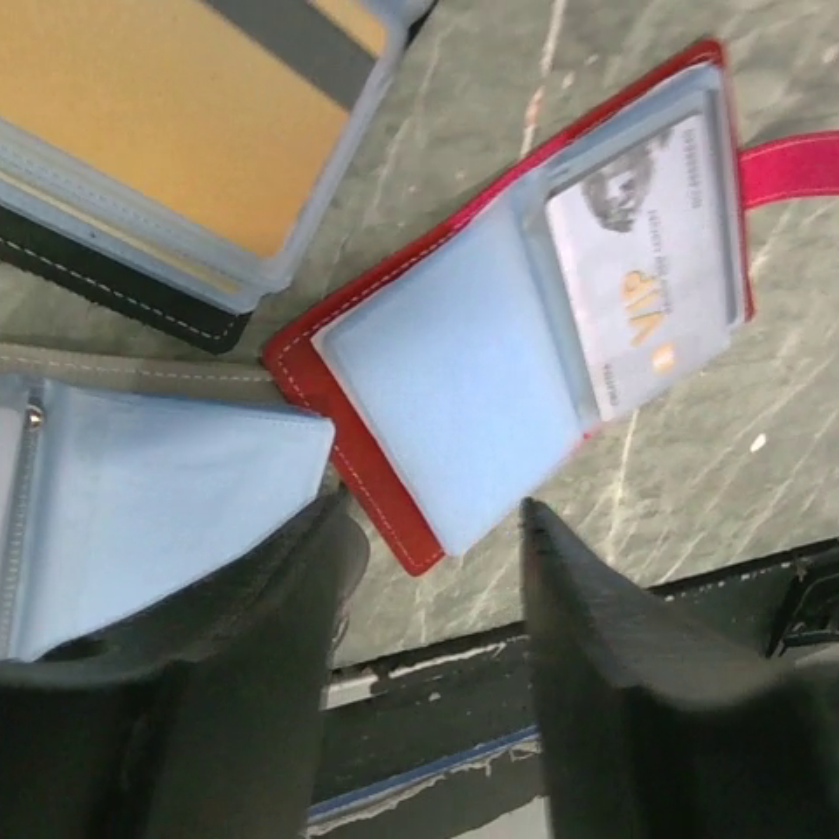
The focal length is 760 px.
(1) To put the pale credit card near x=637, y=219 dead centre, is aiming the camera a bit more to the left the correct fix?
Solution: No
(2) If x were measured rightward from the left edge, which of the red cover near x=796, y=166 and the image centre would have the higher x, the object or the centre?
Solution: The object
